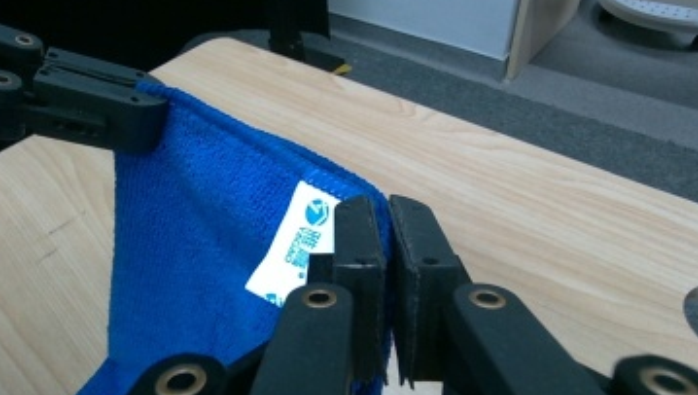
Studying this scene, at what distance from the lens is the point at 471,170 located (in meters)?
0.328

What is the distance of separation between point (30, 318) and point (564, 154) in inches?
47.57

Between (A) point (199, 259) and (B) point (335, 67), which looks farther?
(B) point (335, 67)

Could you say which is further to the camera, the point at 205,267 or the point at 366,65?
the point at 366,65

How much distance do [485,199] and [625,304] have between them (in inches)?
4.20

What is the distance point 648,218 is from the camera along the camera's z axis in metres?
0.283

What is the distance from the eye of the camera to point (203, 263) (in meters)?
0.153

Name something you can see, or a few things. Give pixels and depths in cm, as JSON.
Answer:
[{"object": "label", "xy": [294, 244], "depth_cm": 10.4}, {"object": "table", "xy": [553, 224], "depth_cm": 28.6}]

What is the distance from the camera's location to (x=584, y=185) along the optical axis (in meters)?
0.308

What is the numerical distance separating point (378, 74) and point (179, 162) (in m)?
1.442

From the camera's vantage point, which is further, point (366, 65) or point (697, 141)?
point (366, 65)

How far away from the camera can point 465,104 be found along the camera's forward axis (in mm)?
1353

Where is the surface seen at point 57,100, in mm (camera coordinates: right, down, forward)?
(-94, -31, 135)

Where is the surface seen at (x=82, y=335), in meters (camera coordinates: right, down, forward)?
(-0.165, 0.086, 0.257)

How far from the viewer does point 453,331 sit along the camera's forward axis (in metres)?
0.066

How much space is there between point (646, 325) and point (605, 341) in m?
0.026

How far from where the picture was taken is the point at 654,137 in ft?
3.861

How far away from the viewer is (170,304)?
0.549ft
